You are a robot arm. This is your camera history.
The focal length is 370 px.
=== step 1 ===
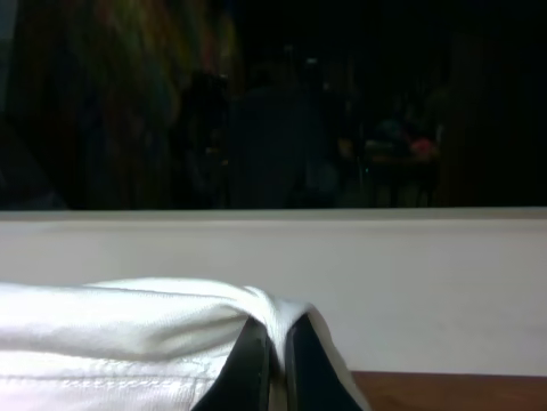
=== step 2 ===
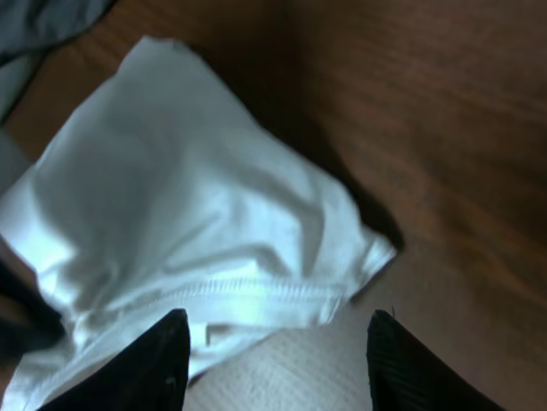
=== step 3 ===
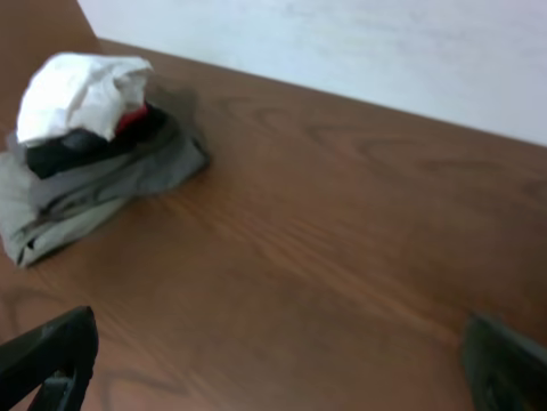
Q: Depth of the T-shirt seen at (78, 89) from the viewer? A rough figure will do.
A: about 523 mm
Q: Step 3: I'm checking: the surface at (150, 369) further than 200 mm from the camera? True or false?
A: true
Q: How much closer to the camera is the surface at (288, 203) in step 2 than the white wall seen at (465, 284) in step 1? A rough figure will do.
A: 528 mm
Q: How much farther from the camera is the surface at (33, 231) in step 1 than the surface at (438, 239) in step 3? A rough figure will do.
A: 329 mm
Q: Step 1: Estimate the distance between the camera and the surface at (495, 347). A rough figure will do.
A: about 778 mm
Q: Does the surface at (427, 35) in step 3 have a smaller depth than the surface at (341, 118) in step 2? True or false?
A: false
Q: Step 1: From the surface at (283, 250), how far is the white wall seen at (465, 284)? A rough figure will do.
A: about 373 mm
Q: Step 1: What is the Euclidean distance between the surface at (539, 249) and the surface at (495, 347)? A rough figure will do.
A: about 238 mm
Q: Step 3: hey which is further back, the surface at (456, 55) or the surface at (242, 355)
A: the surface at (456, 55)
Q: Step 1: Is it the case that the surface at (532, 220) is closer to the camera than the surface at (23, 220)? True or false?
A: true
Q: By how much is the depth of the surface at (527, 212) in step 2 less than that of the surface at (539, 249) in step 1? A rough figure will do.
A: 517 mm
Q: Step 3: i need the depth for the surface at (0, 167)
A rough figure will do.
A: about 627 mm
